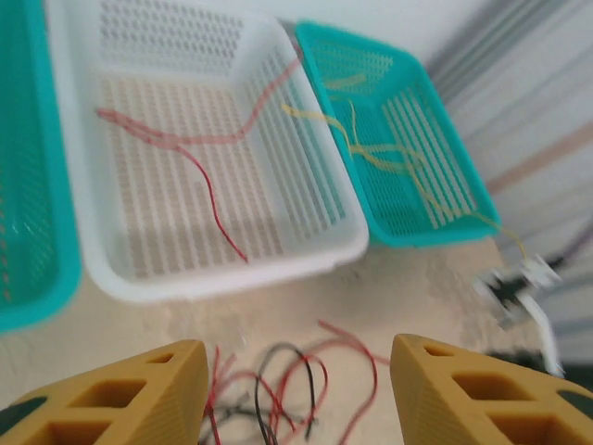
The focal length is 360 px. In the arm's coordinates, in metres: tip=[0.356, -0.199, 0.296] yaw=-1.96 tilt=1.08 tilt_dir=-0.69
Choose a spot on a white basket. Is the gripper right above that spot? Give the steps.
White basket: pixel (233, 279)
Where the gripper would land: (137, 412)
Gap right in the picture ≈ 0.038 m
Gap up in the picture ≈ 0.090 m
Picture right, in the arm's axes = (cos(yaw), sin(yaw)) = (cos(-1.96), sin(-1.96)) = (-0.379, -0.925)
Picture up, in the arm's axes = (-sin(yaw), cos(yaw)) = (0.925, -0.379)
Move = gap right · picture right + gap up · picture up = 0.038 · (-0.379, -0.925) + 0.090 · (0.925, -0.379) = (0.069, -0.069) m
New position = tip + move = (0.356, -0.199) + (0.069, -0.069) = (0.425, -0.268) m
Length of the move = √(0.069² + (-0.069)²) = 0.098 m
Lined up (within 0.02 m)? 0.098 ≥ 0.02, so no
